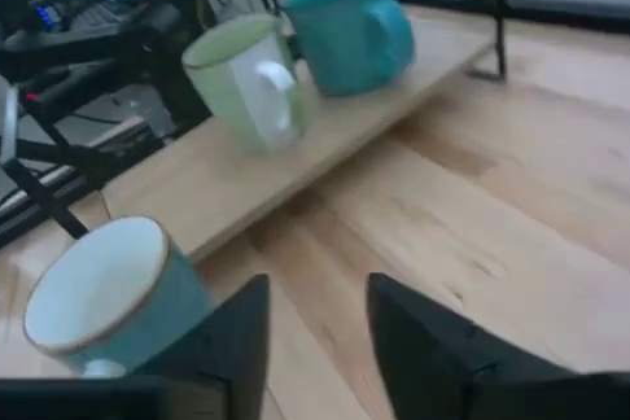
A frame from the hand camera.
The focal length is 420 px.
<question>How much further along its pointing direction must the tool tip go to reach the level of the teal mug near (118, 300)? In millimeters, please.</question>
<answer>Roughly 94 millimeters ahead of the tips.</answer>
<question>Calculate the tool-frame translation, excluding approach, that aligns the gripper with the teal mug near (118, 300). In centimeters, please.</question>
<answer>To line the gripper up with the teal mug near (118, 300) in its own frame, it should move 9 centimeters left and 6 centimeters down.</answer>
